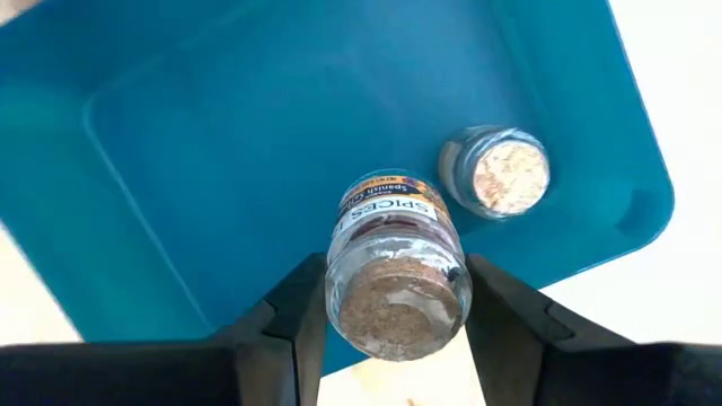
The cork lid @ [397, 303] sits 0.09 m from the camera.
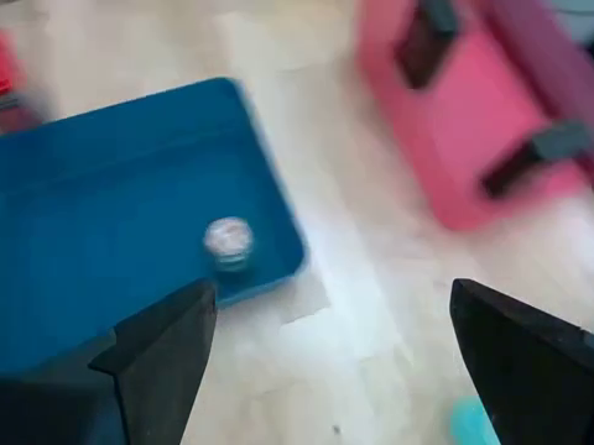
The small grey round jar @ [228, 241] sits 0.30 m from the camera.
